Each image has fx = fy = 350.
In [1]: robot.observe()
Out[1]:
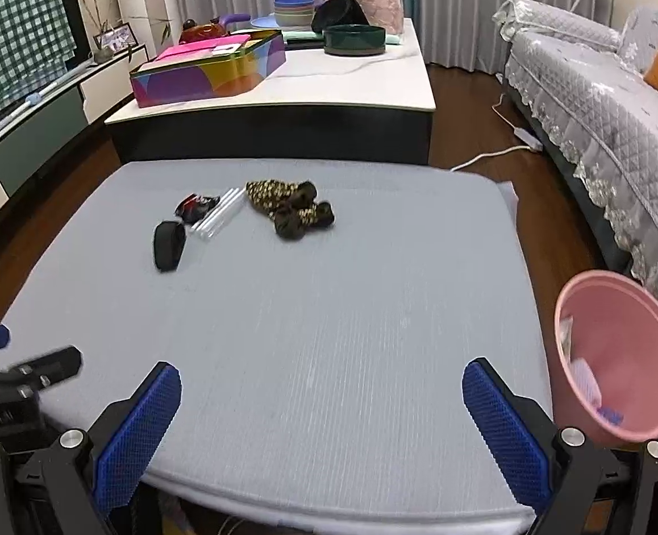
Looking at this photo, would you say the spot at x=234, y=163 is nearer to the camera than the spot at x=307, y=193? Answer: no
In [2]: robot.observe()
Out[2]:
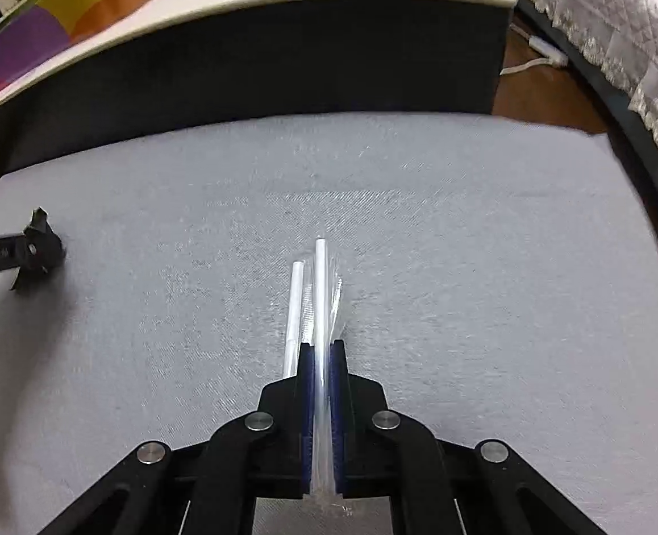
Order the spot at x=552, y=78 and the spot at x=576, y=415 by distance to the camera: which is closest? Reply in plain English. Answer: Closer: the spot at x=576, y=415
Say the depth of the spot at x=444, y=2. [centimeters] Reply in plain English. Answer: Estimated at 16 cm.
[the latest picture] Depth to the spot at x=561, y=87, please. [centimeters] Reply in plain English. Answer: I'd estimate 73 cm.
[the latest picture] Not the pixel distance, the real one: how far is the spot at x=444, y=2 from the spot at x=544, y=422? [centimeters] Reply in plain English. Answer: About 23 cm.
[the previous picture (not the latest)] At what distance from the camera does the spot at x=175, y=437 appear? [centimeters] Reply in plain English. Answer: 25 cm.
